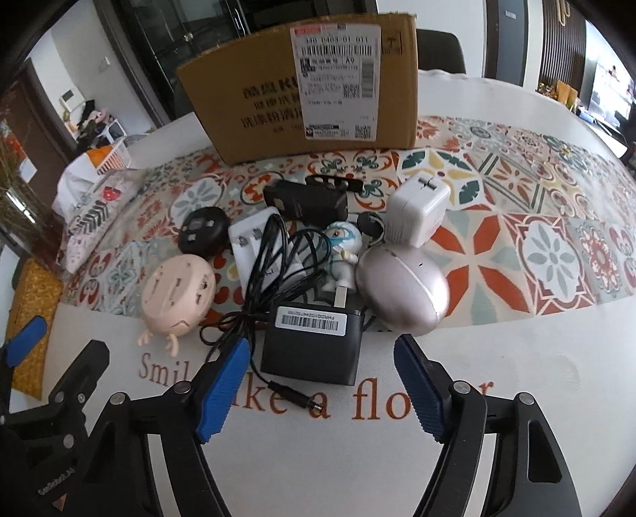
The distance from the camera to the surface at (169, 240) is 24 centimetres.
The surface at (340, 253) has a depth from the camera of 16 centimetres.
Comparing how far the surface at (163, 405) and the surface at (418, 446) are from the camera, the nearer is the surface at (163, 405).
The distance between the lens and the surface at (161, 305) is 15 centimetres.
